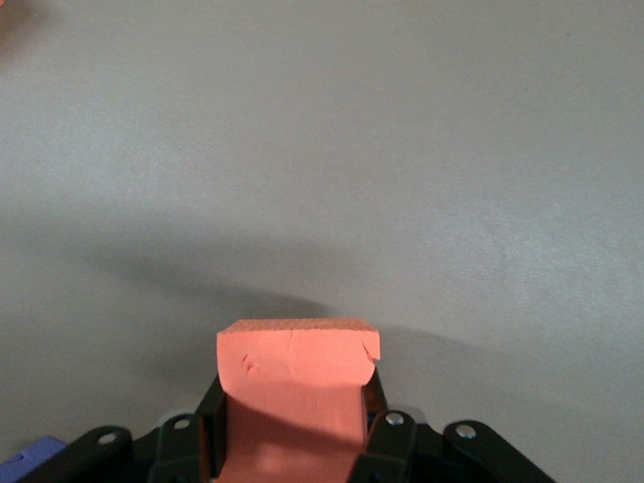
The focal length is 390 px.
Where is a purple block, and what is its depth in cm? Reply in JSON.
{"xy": [32, 457], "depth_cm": 23.7}
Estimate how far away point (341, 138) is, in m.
0.240
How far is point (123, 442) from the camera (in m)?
0.104
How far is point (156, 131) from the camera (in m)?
0.253
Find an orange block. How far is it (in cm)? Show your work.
Location: (294, 376)
Endpoints: (227, 400), (363, 400)
Span in pixels = 363 - 227 = 136 px
Real span: about 4.7 cm
Distance = focal length * real span / span in pixels = 390 * 4.7 / 136 = 13.5 cm
